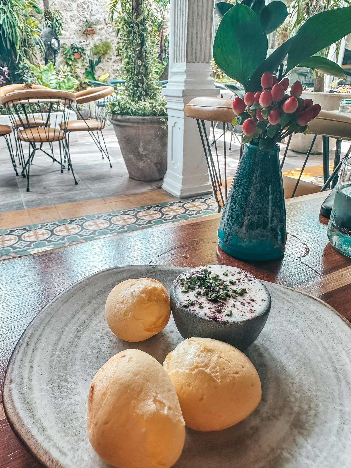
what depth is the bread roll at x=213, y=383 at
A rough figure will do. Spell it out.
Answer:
Thirty-five centimetres
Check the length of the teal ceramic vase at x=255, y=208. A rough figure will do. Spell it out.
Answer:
Thirteen centimetres
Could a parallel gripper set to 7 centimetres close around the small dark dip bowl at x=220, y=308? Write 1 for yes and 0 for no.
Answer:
0
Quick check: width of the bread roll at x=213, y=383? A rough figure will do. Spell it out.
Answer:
Six centimetres
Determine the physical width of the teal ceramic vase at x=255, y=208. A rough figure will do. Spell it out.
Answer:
Seven centimetres
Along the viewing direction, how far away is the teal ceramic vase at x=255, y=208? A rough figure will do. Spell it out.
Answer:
Fifty-six centimetres
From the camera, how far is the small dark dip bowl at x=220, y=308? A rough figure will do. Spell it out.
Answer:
Forty centimetres
